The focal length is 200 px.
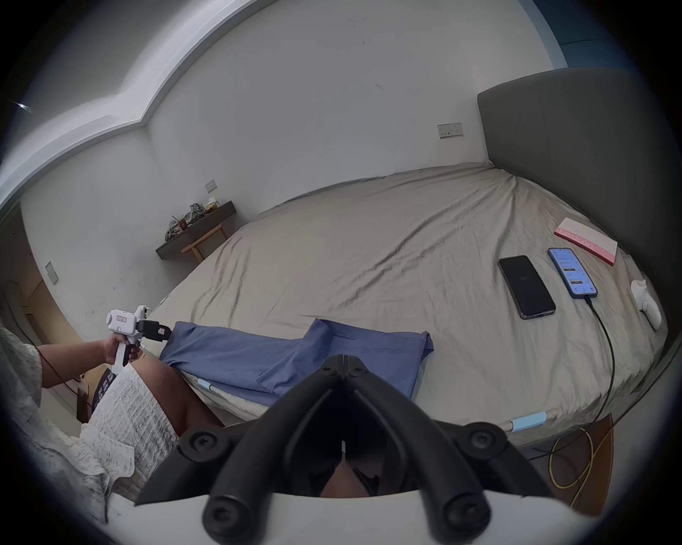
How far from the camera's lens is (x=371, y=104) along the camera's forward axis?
103.8 cm

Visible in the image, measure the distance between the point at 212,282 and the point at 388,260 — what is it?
743 millimetres

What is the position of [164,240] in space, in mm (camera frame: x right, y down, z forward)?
(-2062, -376, 1771)

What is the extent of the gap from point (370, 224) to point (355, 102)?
1.045m

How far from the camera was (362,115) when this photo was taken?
3.611 feet

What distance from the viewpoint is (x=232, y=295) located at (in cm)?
60.7

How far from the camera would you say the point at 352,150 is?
4.201 ft

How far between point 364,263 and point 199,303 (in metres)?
0.638

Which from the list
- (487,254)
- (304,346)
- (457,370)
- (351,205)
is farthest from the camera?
(351,205)

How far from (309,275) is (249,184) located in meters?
1.536

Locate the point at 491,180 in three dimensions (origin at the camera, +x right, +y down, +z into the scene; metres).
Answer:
(0.725, -0.444, 0.725)

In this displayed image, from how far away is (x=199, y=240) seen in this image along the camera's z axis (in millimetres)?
1330

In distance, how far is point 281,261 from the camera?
689 mm

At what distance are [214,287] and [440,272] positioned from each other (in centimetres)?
79.8

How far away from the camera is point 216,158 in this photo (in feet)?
4.898

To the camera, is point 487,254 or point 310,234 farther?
point 310,234

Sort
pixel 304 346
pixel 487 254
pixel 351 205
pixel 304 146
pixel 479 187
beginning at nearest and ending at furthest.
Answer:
pixel 304 346 < pixel 487 254 < pixel 479 187 < pixel 351 205 < pixel 304 146

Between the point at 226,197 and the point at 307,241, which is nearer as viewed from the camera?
the point at 307,241

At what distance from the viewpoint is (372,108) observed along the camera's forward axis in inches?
41.63

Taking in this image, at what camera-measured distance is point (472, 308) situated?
11.59 inches

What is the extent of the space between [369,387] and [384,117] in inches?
59.60

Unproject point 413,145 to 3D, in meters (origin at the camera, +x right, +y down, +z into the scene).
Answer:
(0.504, -0.874, 1.151)

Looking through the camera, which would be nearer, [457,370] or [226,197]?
[457,370]
